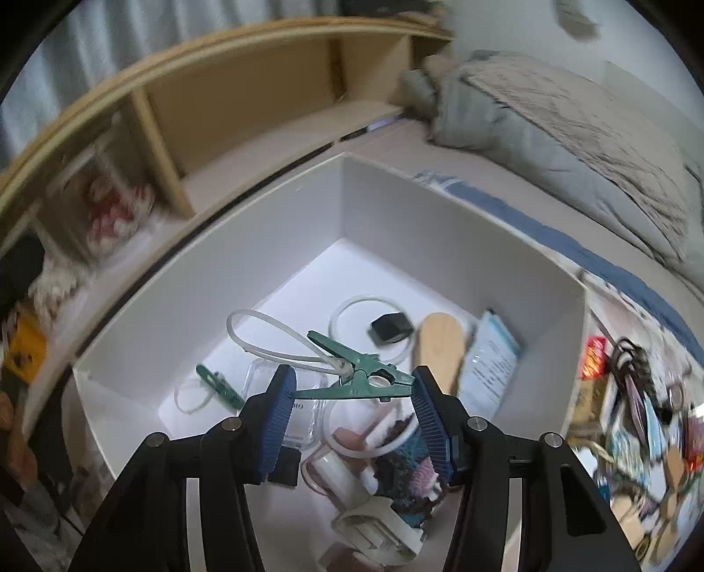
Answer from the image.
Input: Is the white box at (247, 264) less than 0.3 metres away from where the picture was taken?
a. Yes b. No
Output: a.
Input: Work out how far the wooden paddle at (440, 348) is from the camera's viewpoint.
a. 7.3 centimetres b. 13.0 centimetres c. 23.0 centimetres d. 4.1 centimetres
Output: c.
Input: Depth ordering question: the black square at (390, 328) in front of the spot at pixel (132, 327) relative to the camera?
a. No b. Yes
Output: a.
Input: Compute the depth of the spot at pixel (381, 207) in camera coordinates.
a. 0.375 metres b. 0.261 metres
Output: b.
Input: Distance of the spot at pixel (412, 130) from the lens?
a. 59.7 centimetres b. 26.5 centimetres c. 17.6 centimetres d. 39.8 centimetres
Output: a.
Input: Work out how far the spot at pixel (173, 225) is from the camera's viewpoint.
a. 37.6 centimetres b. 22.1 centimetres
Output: a.
